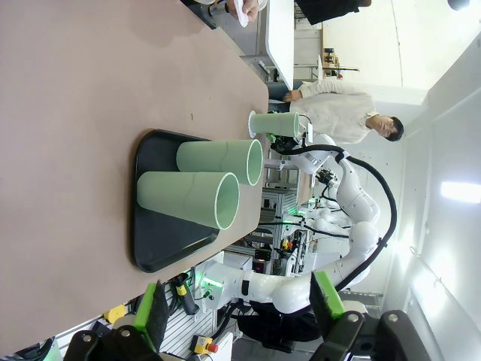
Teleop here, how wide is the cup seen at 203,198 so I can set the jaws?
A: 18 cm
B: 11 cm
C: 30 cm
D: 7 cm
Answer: D
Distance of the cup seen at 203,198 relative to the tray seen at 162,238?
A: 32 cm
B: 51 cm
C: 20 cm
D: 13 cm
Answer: C
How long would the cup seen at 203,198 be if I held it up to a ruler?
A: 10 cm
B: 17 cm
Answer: B
